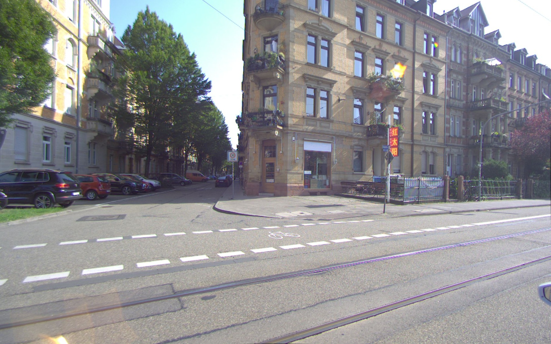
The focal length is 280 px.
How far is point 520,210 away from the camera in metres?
13.8

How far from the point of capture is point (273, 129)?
18.2 m

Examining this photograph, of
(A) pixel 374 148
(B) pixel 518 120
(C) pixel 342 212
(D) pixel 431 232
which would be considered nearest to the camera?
(D) pixel 431 232

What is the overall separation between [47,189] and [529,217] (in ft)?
63.9

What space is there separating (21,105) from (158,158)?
137 ft

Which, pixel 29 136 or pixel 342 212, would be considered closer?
pixel 342 212

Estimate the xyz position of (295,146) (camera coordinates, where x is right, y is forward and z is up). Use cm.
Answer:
(123, 1923, 178)

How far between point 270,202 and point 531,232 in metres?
10.2

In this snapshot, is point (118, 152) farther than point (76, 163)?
Yes

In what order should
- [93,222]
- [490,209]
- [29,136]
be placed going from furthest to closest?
[29,136] > [490,209] > [93,222]

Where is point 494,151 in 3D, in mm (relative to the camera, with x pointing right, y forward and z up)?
(22487, 29367, 2243)

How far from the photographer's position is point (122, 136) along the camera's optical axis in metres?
35.1

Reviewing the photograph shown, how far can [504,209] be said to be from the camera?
14.0m

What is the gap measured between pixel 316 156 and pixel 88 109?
2237 cm

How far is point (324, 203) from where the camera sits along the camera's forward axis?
47.5 ft

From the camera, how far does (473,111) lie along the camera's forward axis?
30.5m

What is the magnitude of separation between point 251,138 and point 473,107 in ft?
78.9

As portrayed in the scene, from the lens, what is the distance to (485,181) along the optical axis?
70.6ft

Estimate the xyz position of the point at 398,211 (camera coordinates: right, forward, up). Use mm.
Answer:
(5152, 12082, -1546)

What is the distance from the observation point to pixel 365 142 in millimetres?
22762

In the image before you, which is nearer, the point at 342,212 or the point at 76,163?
the point at 342,212

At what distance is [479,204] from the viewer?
16.2 m

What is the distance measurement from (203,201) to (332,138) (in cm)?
1024
